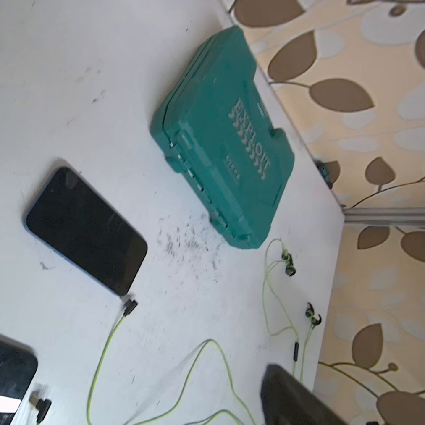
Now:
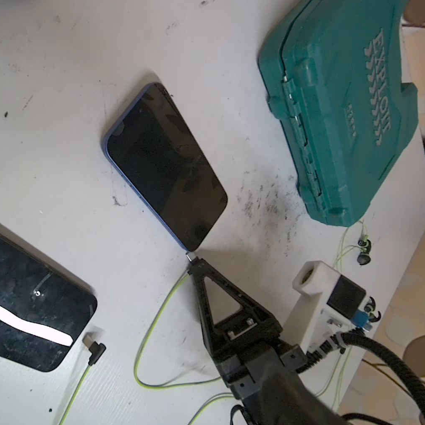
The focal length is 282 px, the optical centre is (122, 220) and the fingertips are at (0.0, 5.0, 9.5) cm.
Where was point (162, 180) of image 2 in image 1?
[83, 241]
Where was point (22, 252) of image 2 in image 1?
out of view
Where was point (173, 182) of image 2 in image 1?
[92, 241]
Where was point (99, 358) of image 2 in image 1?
[46, 415]
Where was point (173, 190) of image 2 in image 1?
[94, 247]
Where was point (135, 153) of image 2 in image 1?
[53, 224]
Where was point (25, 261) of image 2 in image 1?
out of view
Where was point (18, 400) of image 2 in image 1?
out of view
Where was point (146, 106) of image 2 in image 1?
[57, 186]
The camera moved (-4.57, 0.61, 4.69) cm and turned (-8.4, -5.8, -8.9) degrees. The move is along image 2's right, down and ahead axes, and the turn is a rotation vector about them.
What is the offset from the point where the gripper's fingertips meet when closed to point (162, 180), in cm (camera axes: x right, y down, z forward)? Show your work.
In image 1: (83, 241)
Lens distortion: small
Without the rotation = (83, 241) rotated by (8.4, 5.8, 8.9) degrees = (112, 196)
Shift in x = 112 − 162 = -50 px
Pixels from centre = 112 − 122 = -10 px
Depth = (focal length × move right − pixels from centre × move ahead) ÷ shift = (282 × (-4.57) − (-10) × 4.69) ÷ (-50) = (-1288.74 − (-46.9)) ÷ (-50) = -1241.84 ÷ (-50) = 24.8 cm
Right of the camera ≈ 3.6 cm
Down from the camera ≈ -3.3 cm
From the fingertips = (right, down, depth) − fingertips = (3.6, -3.3, 24.8) − (0.0, 5.0, 9.5) = (3.6, -8.3, 15.3) cm
Between the fingers? no
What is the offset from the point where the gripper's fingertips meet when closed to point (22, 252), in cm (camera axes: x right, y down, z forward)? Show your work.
In image 1: out of view, so can't triangulate
Depth ≈ 19.8 cm
Right of the camera = (x − centre x) × depth ÷ focal length = (22 − 122) × 19.8 ÷ 282 = -7.0 cm
Down from the camera = (y − centre y) × depth ÷ focal length = (252 − 220) × 19.8 ÷ 282 = 2.2 cm
From the fingertips = (right, down, depth) − fingertips = (-7.0, 2.2, 19.8) − (0.0, 5.0, 9.5) = (-7.0, -2.8, 10.3) cm
Between the fingers? no
